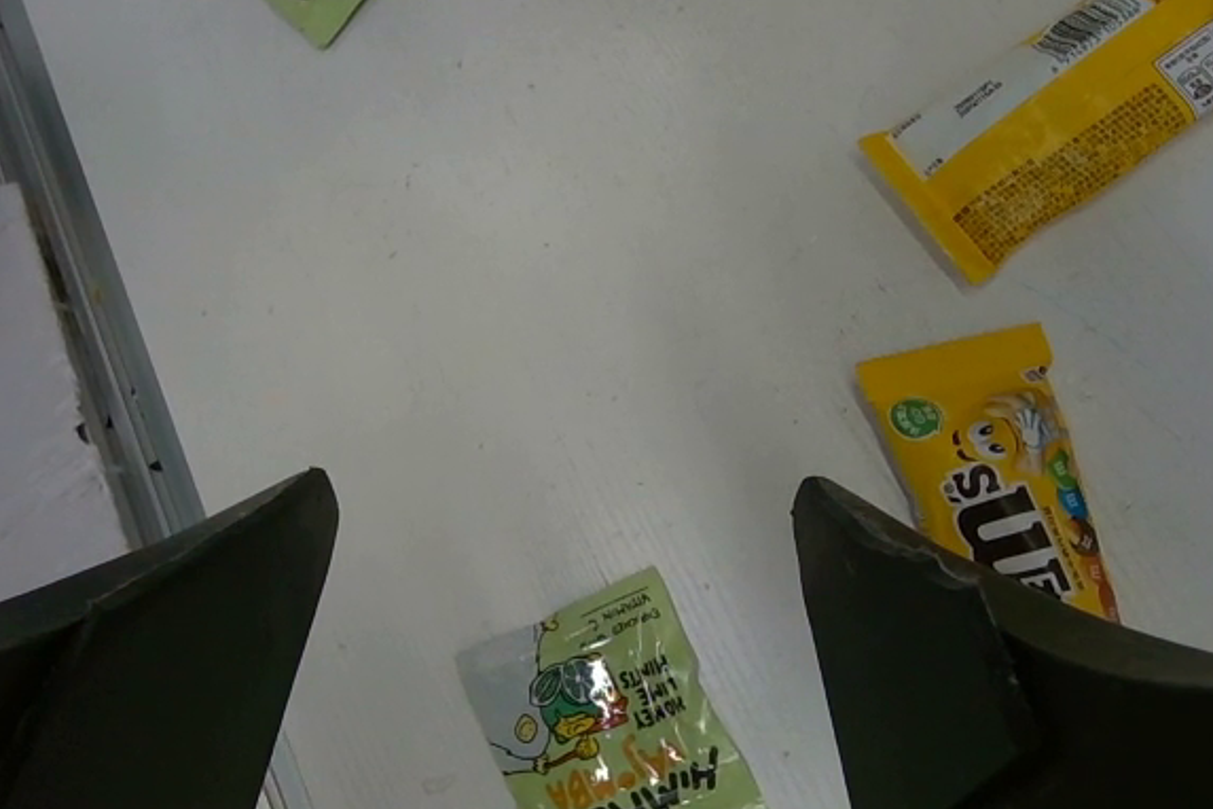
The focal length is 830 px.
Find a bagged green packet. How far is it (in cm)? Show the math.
Pixel: (636, 795)
Endpoints: (515, 801), (711, 711)
Span in pixels = √((711 - 515)² + (801 - 711)²) = 216 px
Actual span ≈ 8.3 cm
Distance from the camera = focal length × actual span / span in pixels = 830 × 8.3 / 216 = 31.9 cm
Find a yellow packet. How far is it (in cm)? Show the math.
Pixel: (1036, 132)
Endpoints: (1056, 22), (1152, 152)
Span in pixels = √((1152 - 1056)² + (152 - 22)²) = 162 px
Actual span ≈ 5.4 cm
Distance from the camera = focal length × actual span / span in pixels = 830 × 5.4 / 162 = 27.7 cm
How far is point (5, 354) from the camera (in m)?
0.422
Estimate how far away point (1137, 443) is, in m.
0.268
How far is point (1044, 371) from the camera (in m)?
0.273
